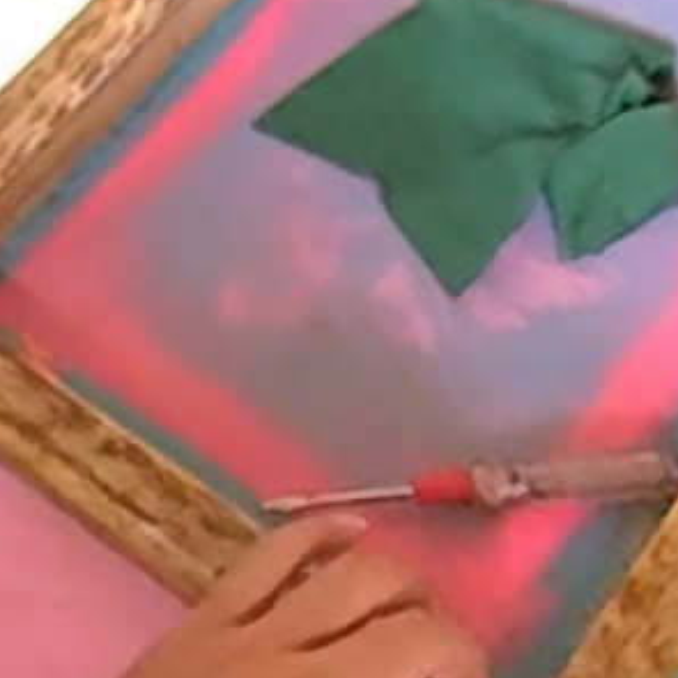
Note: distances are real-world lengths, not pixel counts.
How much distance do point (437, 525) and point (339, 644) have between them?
0.405 feet

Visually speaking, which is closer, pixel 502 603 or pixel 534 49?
pixel 502 603

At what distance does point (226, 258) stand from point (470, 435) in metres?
0.128

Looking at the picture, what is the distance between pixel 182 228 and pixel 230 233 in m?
0.021

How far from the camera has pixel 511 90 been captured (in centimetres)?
64.4

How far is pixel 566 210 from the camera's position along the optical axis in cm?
63.4

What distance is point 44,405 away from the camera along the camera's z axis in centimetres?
58.4

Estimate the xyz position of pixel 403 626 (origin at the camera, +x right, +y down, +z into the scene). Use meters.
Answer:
(0.020, 0.091, 0.473)

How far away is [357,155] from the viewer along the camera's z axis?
64.7 centimetres

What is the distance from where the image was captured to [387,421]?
2.020ft

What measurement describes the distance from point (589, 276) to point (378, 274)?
0.090 metres

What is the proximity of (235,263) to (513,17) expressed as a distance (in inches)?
6.54

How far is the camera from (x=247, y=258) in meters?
0.637

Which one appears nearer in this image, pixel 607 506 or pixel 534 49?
pixel 607 506

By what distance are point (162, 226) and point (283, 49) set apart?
4.27 inches

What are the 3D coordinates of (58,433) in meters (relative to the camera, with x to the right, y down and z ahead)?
(-0.108, 0.036, 0.580)

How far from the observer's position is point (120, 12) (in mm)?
670

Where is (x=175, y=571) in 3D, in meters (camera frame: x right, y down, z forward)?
(-0.060, 0.085, 0.550)

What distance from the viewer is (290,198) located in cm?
64.6

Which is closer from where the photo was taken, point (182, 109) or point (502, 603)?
point (502, 603)

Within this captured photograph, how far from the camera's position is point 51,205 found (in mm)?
655
